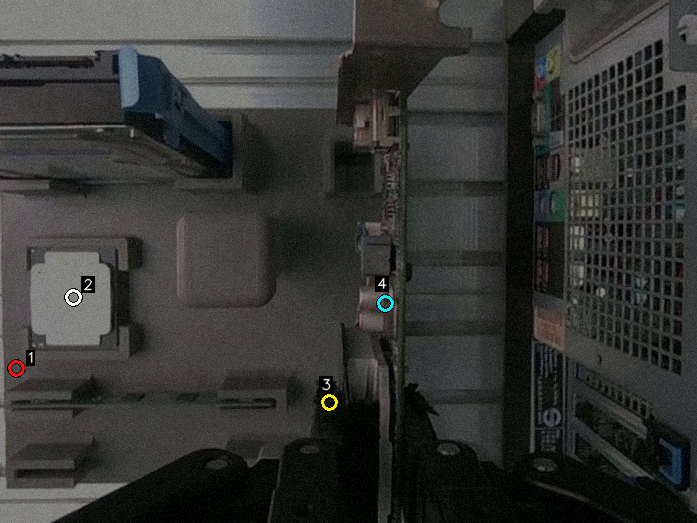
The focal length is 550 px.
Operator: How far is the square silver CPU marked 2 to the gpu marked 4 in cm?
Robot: 20.6 cm
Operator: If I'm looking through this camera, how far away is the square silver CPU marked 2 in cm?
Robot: 28.5 cm
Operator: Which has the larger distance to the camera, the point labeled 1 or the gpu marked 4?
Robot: the point labeled 1
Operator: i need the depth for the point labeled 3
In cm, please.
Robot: 14.0 cm
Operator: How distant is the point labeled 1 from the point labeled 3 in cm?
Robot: 24.0 cm
